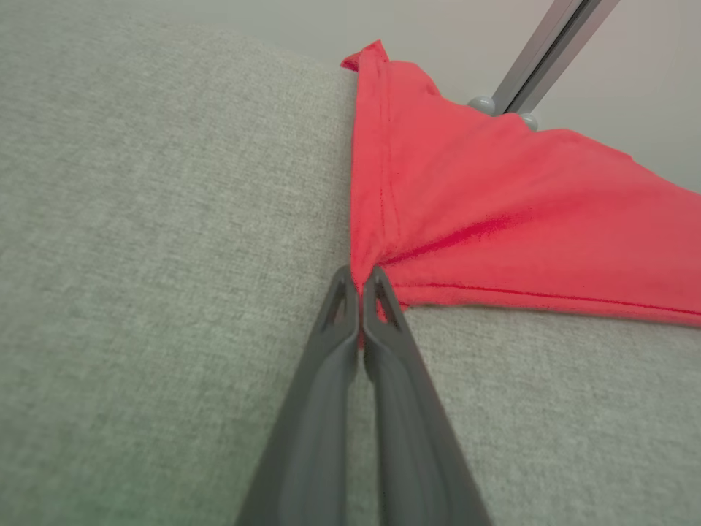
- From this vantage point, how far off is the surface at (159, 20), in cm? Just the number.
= 19.7
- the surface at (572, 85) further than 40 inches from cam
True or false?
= false
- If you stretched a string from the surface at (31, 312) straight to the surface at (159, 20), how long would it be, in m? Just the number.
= 0.183
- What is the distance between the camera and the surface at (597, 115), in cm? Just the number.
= 47.6
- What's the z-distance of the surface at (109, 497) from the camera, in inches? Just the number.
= 3.0
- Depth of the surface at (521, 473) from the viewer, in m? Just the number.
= 0.097
